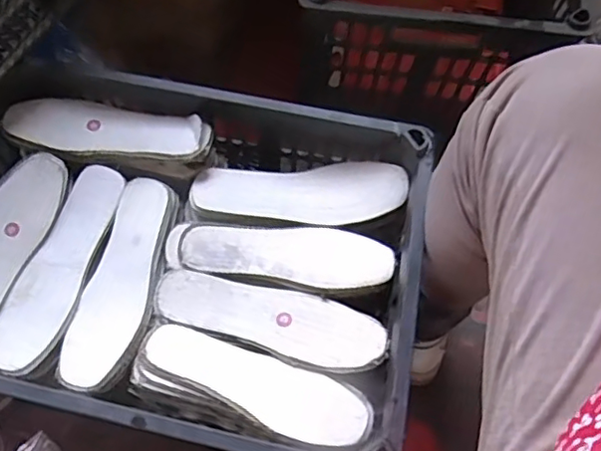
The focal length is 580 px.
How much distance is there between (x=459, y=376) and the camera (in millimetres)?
773

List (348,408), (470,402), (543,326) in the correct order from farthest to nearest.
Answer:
(470,402)
(348,408)
(543,326)

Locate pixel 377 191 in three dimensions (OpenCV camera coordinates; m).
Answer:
(0.082, -0.037, 0.632)

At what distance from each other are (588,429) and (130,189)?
50.1 centimetres

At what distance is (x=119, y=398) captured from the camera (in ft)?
1.956

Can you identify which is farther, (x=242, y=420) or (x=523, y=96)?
(x=242, y=420)

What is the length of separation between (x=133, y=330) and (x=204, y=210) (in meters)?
0.147

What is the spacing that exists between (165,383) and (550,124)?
1.326 feet

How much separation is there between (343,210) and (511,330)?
0.845 ft

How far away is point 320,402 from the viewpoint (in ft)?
1.823

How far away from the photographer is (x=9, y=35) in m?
0.589

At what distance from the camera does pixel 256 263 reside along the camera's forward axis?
2.031 ft

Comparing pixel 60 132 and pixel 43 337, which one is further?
pixel 60 132

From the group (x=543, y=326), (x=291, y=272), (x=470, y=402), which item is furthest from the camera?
(x=470, y=402)

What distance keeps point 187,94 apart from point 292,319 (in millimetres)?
268

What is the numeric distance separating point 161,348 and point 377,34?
1.533 feet

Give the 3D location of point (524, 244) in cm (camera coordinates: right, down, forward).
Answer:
(15.0, 1.2, 40.1)

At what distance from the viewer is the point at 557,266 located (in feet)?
1.254

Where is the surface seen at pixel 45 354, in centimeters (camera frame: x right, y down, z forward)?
(-24.9, 12.6, 56.0)

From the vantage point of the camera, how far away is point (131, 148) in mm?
634

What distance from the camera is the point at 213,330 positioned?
1.942 feet

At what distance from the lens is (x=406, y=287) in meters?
0.556
